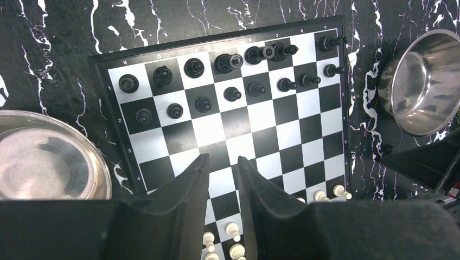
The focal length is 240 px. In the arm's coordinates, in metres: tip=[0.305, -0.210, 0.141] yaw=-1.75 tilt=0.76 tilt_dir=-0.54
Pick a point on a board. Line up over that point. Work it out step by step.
Board: at (255, 119)
Where the gripper would land: (191, 131)
Offset right in the picture ≈ 0.072 m
Offset up in the picture ≈ 0.009 m
Picture right, in the arm's axes = (cos(yaw), sin(yaw)) = (cos(-1.75), sin(-1.75)) = (-0.178, -0.984)
Picture up, in the arm's axes = (-sin(yaw), cos(yaw)) = (0.984, -0.178)
Move = offset right · picture right + offset up · picture up = 0.072 · (-0.178, -0.984) + 0.009 · (0.984, -0.178) = (-0.004, -0.072) m
New position = tip + move = (0.305, -0.210) + (-0.004, -0.072) = (0.301, -0.282) m
Length of the move = √((-0.004)² + (-0.072)²) = 0.072 m
Lined up already (within 0.02 m)? 0.072 ≥ 0.02, so no
